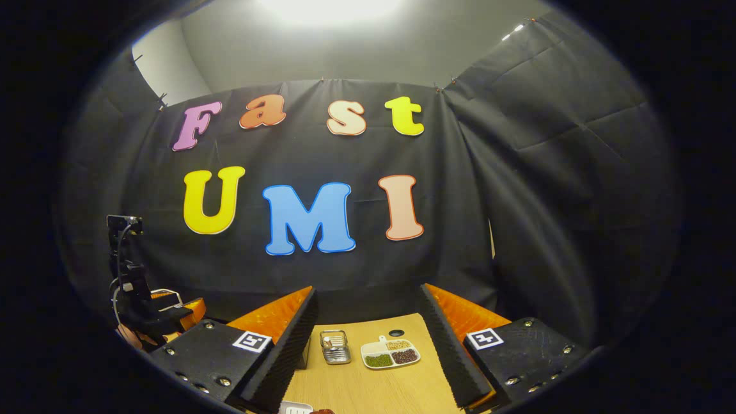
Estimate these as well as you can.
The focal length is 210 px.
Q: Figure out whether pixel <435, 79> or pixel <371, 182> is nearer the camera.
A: pixel <371, 182>
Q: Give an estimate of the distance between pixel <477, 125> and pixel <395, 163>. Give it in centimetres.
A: 49.7
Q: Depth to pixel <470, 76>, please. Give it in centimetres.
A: 86.0
